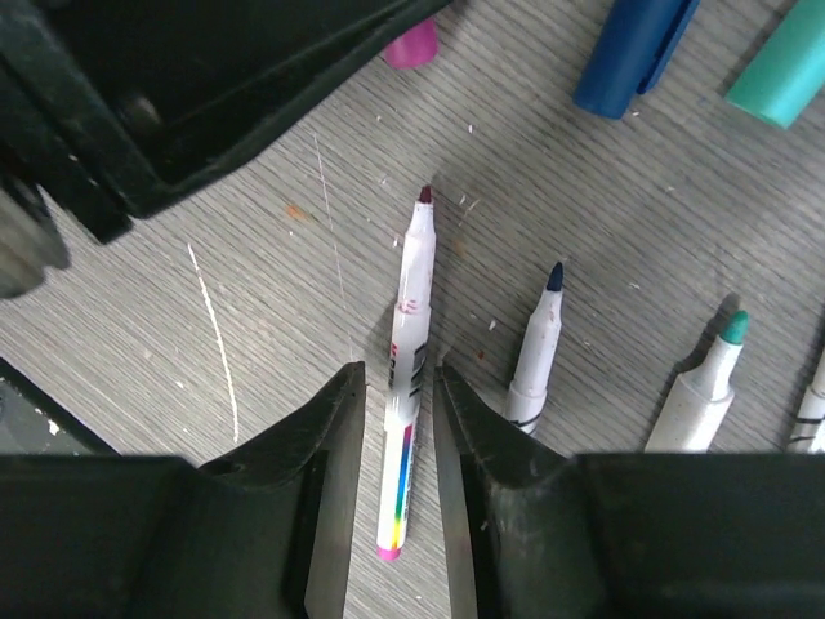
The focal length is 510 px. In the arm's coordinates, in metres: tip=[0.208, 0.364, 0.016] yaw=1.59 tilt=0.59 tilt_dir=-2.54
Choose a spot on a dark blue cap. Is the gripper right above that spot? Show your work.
Dark blue cap: pixel (642, 31)
Going straight down, the gripper lands at: (398, 375)
Error right in the image ~ 0.053 m
Error up in the image ~ 0.087 m
Image right, in the arm's axes = (cos(yaw), sin(yaw)) = (cos(1.59), sin(1.59)) = (-0.019, 1.000)
Image up, in the arm's axes = (-sin(yaw), cos(yaw)) = (-1.000, -0.019)
Move = error right * image right + error up * image up = 0.053 * (-0.019, 1.000) + 0.087 * (-1.000, -0.019) = (-0.088, 0.051) m
New position = tip + move = (0.208, 0.364) + (-0.088, 0.051) = (0.120, 0.415) m
Distance to move = sqrt((-0.088)**2 + 0.051**2) = 0.102 m
Lined up (within 0.02 m)? 0.102 >= 0.02, so no
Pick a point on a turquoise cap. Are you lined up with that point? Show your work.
Turquoise cap: pixel (783, 78)
Going straight down, the gripper lands at: (398, 375)
Error right in the image ~ 0.077 m
Error up in the image ~ 0.079 m
Image right, in the arm's axes = (cos(yaw), sin(yaw)) = (cos(1.59), sin(1.59)) = (-0.019, 1.000)
Image up, in the arm's axes = (-sin(yaw), cos(yaw)) = (-1.000, -0.019)
Move = error right * image right + error up * image up = 0.077 * (-0.019, 1.000) + 0.079 * (-1.000, -0.019) = (-0.080, 0.075) m
New position = tip + move = (0.208, 0.364) + (-0.080, 0.075) = (0.128, 0.439) m
Distance to move = sqrt((-0.080)**2 + 0.075**2) = 0.110 m
Lined up (within 0.02 m)? 0.110 >= 0.02, so no
